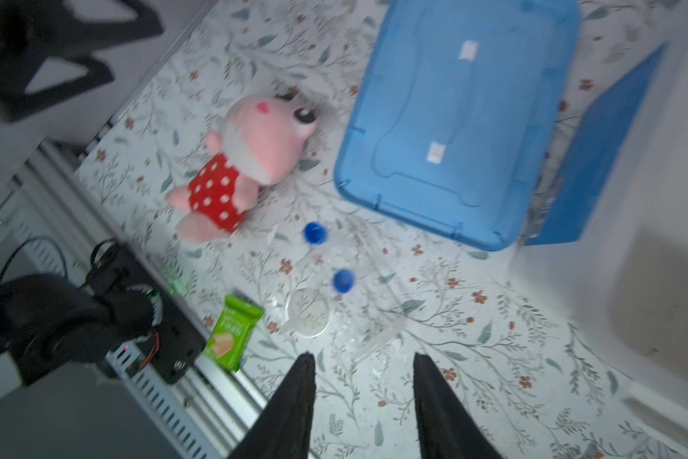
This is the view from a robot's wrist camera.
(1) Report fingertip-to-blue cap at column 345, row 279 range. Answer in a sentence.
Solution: It's 24.7 cm.
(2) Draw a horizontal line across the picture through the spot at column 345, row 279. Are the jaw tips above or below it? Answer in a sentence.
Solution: In the picture, the jaw tips are below the spot at column 345, row 279.
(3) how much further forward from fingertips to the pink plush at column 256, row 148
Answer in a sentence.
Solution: It's 22.6 cm.
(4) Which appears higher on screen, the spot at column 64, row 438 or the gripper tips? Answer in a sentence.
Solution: The gripper tips are higher in the 2D image.
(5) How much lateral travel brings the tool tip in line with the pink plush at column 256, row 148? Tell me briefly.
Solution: 11.6 cm to the left, more or less.
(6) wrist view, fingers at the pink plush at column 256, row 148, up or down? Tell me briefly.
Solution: Direction: up.
